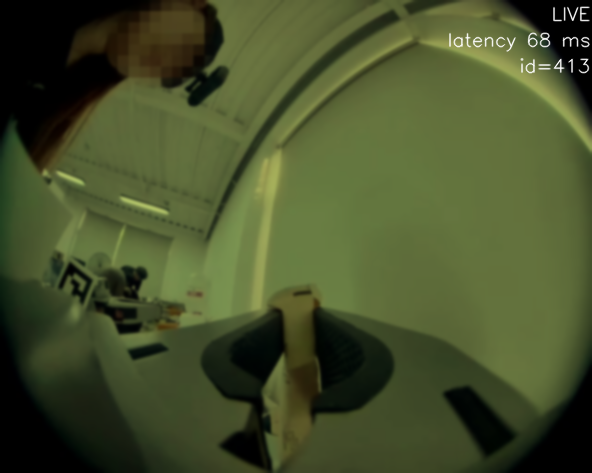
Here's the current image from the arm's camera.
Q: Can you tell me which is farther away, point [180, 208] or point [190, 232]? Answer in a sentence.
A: Point [190, 232] is further away.
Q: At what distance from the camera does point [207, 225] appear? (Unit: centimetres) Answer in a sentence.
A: Point [207, 225] sits about 347cm away.
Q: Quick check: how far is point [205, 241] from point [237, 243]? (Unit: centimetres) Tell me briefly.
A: Somewhere around 464cm.
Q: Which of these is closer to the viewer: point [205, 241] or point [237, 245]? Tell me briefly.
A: Should be point [237, 245].
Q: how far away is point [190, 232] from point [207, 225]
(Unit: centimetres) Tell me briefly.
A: Around 148cm.
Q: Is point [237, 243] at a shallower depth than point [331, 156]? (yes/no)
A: No
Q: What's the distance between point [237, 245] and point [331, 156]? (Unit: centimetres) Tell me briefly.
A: Looks like 74cm.
